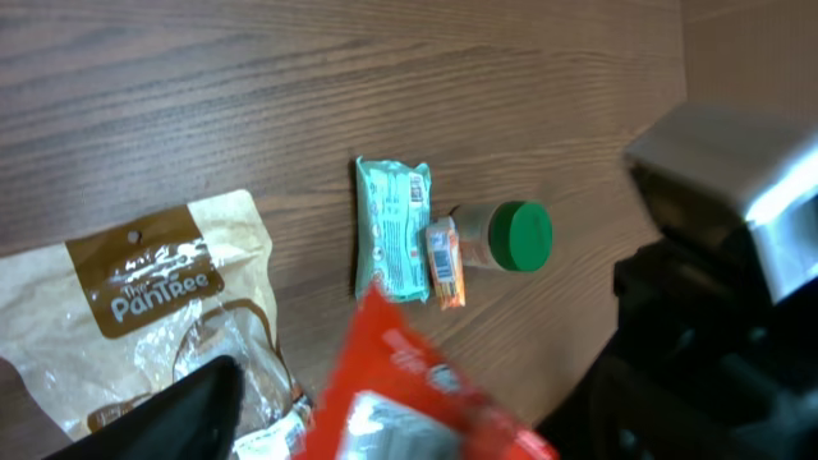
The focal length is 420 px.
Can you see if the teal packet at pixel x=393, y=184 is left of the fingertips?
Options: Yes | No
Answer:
Yes
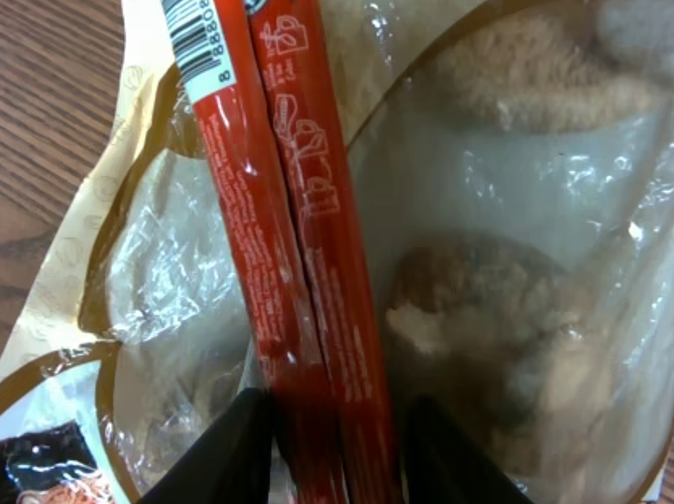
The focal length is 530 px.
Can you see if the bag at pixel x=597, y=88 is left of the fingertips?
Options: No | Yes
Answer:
No
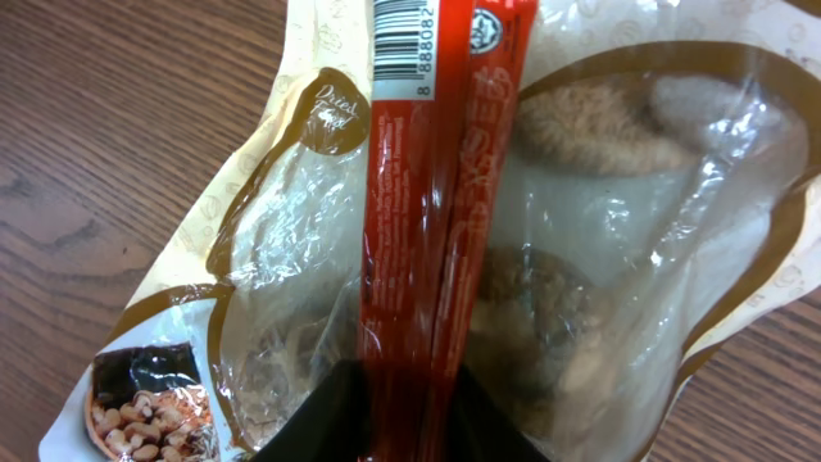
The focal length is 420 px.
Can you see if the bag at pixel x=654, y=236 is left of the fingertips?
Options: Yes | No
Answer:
No
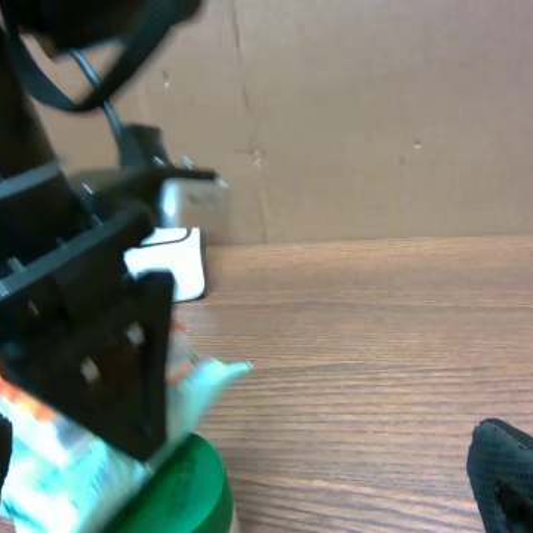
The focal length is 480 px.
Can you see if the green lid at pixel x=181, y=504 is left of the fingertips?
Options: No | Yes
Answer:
Yes
